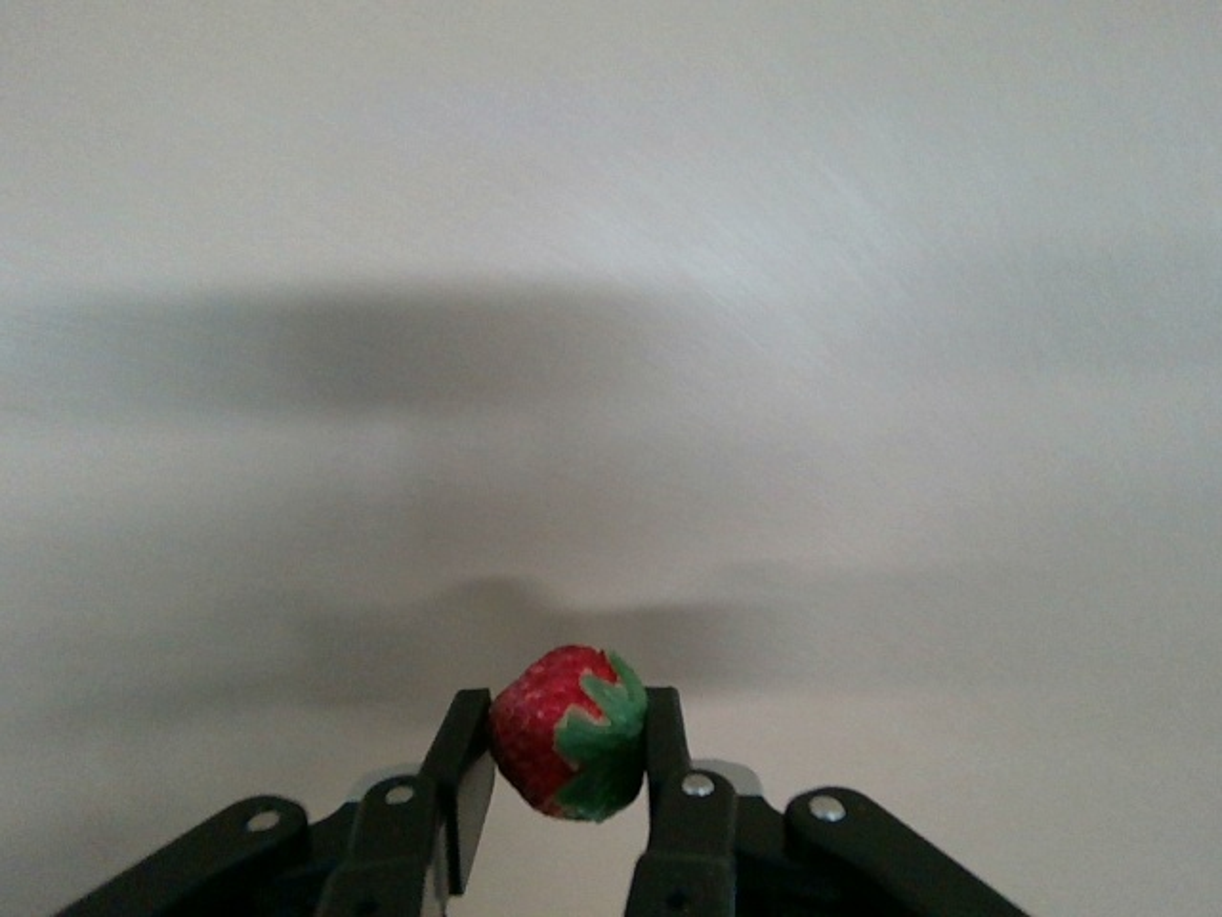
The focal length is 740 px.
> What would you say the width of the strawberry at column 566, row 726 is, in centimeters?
3.0
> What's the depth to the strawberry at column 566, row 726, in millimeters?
136
